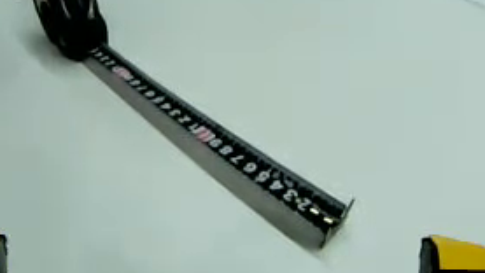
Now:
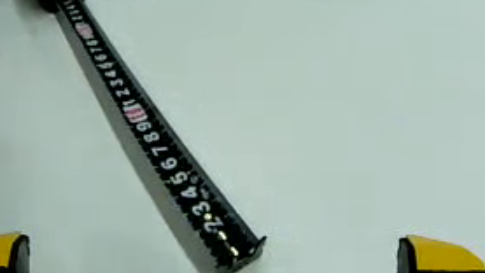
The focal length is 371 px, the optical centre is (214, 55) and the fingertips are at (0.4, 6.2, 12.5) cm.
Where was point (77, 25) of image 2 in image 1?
[114, 69]
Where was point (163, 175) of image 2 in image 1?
[250, 177]
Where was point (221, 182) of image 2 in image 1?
[293, 174]
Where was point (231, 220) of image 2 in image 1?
[318, 197]
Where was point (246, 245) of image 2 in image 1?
[336, 213]
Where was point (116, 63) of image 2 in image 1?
[167, 97]
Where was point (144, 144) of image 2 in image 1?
[223, 156]
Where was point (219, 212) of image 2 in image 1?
[306, 194]
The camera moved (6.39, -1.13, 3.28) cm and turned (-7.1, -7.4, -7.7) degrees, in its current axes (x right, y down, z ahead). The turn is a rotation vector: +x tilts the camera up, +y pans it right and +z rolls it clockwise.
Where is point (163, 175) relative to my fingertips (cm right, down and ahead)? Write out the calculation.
In image 1: (250, 177)
Lens distortion: small
Without the rotation = (250, 177) rotated by (7.1, 7.4, 7.7) degrees = (284, 136)
Parallax in x = 284 - 163 = 121 px
Pixels from centre = 284 - 214 = 70 px
Depth = (focal length × move right - pixels from centre × move ahead) / parallax = (371 × 6.39 - 70 × 3.28) / 121 = (2370.69 - 229.6) / 121 = 2141.09 / 121 = 17.7 cm
Right of the camera ≈ -2.5 cm
Down from the camera ≈ 6.0 cm
From the fingertips = (right, down, depth) - fingertips = (-2.5, 6.0, 17.7) - (0.4, 6.2, 12.5) = (-2.9, -0.2, 5.2) cm
Between the fingers? no
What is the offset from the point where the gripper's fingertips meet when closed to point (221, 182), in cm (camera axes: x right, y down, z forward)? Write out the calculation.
In image 1: (293, 174)
Lens distortion: small
Without the rotation = (293, 174) rotated by (7.1, 7.4, 7.7) degrees = (327, 141)
Parallax in x = 327 - 221 = 106 px
Pixels from centre = 327 - 214 = 113 px
Depth = (focal length × move right - pixels from centre × move ahead) / parallax = (371 × 6.39 - 113 × 3.28) / 106 = (2370.69 - 370.64) / 106 = 2000.05 / 106 = 18.9 cm
Right of the camera ≈ 0.4 cm
Down from the camera ≈ 6.8 cm
From the fingertips = (right, down, depth) - fingertips = (0.4, 6.8, 18.9) - (0.4, 6.2, 12.5) = (0.0, 0.6, 6.4) cm
Between the fingers? no
